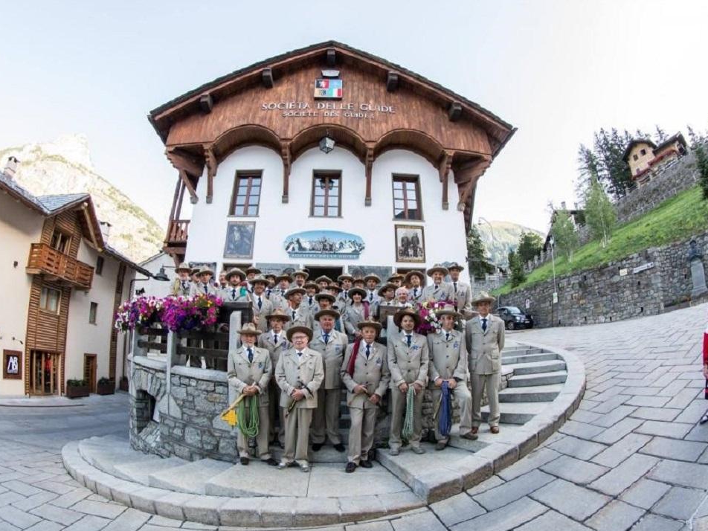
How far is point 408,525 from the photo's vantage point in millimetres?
3883

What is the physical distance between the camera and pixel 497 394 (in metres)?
5.90

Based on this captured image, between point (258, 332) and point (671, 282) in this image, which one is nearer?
point (258, 332)

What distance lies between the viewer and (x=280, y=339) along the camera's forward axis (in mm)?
6184

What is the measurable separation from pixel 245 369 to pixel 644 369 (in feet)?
22.9

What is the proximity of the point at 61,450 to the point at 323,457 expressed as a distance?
279 inches

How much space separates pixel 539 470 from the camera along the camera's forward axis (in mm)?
4390

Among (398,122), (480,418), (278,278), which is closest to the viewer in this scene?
(480,418)

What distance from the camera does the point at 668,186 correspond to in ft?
109

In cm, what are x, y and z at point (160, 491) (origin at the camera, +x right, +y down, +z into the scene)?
(-259, 302, 507)

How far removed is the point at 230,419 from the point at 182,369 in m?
1.91

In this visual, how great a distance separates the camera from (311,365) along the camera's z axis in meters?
5.57

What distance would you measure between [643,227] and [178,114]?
99.3 feet

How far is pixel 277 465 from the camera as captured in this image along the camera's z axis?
18.1 feet

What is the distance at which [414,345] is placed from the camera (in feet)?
18.6

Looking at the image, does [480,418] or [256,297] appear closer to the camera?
[480,418]

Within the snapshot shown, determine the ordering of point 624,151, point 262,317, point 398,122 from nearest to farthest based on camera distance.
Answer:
point 262,317 < point 398,122 < point 624,151

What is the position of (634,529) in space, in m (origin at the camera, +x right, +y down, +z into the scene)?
(2.28, 2.15, 3.12)

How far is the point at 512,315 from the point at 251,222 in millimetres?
17428

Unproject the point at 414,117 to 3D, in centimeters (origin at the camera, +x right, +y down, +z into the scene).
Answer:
(238, -586, 1490)

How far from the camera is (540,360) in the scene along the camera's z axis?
340 inches

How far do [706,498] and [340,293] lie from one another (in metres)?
6.48
